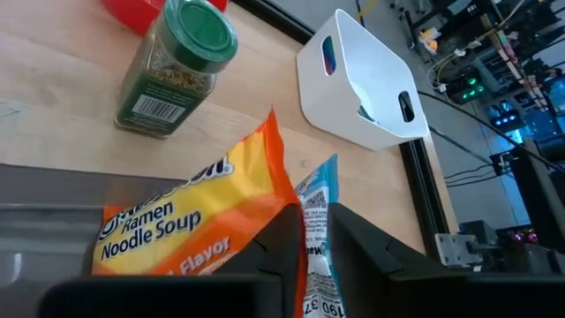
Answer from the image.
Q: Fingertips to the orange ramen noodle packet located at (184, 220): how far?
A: 5.8 centimetres
